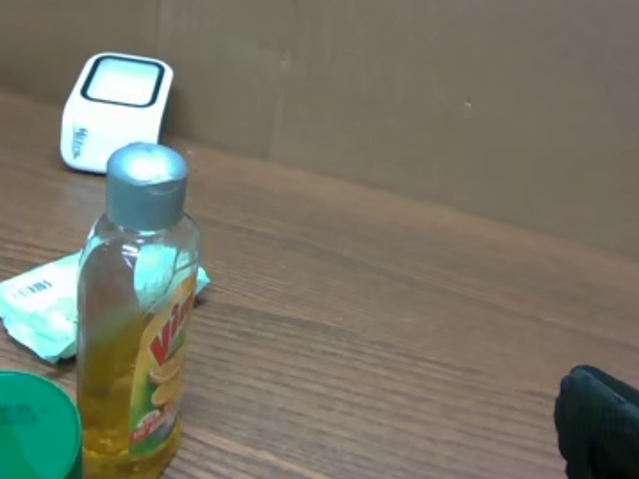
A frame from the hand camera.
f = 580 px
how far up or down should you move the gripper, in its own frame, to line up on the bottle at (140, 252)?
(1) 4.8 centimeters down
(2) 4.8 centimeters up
(1) 4.8 centimeters down
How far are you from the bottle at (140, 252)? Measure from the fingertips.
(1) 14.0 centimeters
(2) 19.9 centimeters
(1) 14.0 centimeters
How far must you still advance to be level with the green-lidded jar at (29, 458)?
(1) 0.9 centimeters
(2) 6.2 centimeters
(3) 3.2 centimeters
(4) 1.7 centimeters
(2) 6.2 centimeters
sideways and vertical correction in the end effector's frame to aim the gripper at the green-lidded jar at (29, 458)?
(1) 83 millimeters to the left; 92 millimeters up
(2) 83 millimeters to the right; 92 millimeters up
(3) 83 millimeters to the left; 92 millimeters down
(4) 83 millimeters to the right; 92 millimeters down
(3) 83 millimeters to the left; 92 millimeters down
